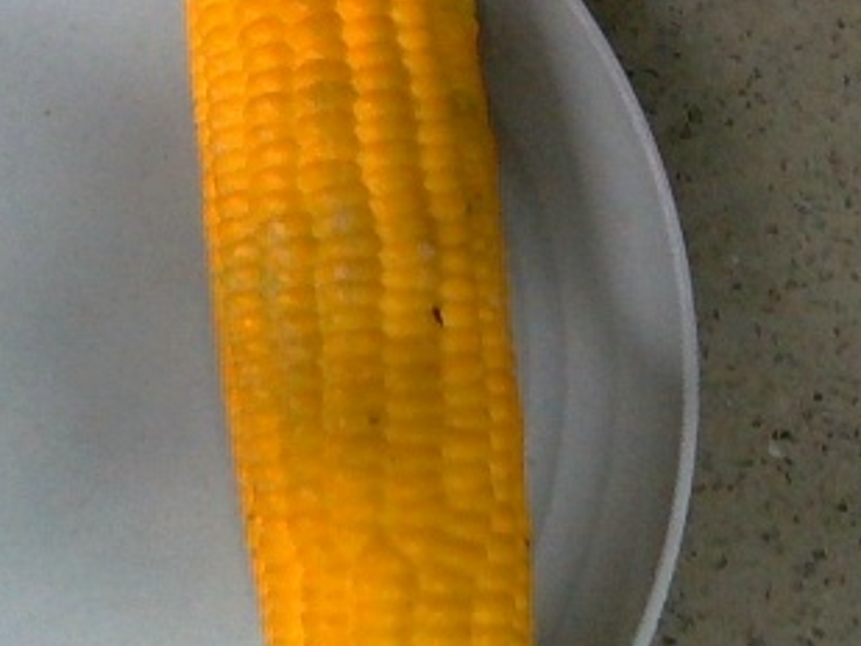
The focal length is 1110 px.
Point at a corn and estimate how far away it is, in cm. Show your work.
Position in the image: (332, 23)
Opposite edges: (222, 346), (508, 318)
Size in pixels = sqrt((508 - 222)^2 + (346 - 318)^2) = 287 px
Real size: about 4.5 cm
Distance from the camera = focal length * real size / size in pixels = 1110 * 4.5 / 287 = 17.4 cm
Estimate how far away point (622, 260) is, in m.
0.197
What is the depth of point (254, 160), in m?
0.173
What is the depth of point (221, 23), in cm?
18.1
